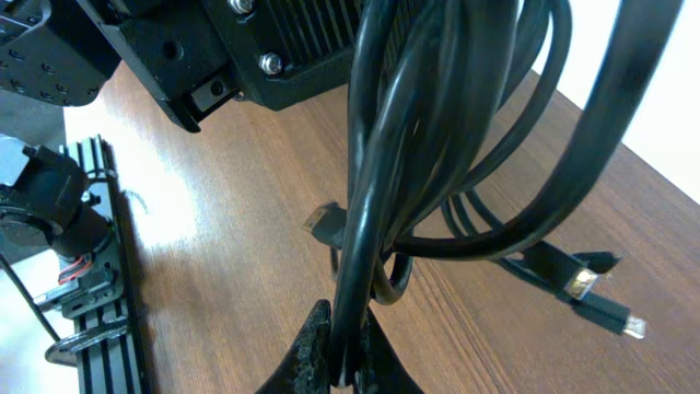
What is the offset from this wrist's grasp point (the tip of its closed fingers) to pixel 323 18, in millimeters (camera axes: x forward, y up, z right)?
(22, 93, -8)

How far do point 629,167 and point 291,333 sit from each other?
551 millimetres

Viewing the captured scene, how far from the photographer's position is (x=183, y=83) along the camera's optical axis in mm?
124

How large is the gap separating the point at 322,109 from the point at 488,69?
1.846ft

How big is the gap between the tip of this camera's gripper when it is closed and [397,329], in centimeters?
35.2

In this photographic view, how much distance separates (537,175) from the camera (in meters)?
0.54

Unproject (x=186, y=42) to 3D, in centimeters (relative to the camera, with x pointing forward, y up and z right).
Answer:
(11.9, 5.2, -5.4)

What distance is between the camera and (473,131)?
0.274 feet

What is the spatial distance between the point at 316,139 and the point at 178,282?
0.29m

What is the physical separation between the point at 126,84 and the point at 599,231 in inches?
32.63

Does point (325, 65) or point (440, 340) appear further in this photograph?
point (440, 340)

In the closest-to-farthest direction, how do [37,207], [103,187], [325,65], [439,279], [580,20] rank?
[325,65] → [37,207] → [439,279] → [103,187] → [580,20]

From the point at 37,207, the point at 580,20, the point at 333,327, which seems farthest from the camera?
the point at 580,20

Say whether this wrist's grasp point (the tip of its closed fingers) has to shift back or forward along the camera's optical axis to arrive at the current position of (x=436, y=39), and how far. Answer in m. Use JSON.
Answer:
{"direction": "back", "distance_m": 0.018}

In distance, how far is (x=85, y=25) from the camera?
18.0 cm

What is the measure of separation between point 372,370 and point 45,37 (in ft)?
0.70

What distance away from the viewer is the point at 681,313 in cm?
42.2

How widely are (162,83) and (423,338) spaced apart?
0.39 meters

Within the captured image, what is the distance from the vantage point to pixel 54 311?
421 millimetres

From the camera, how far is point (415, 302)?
0.44 meters

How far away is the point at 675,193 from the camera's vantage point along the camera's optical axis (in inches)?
20.15

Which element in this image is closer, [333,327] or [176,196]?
[333,327]

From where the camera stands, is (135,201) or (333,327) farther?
(135,201)

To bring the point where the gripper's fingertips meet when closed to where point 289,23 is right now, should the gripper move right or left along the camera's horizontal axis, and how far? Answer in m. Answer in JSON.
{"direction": "left", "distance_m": 0.019}

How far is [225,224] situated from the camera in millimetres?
500

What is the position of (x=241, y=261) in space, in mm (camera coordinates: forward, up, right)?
(471, -87, -140)

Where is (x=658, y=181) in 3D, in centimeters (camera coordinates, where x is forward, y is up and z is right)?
(52.4, 2.1, 46.5)
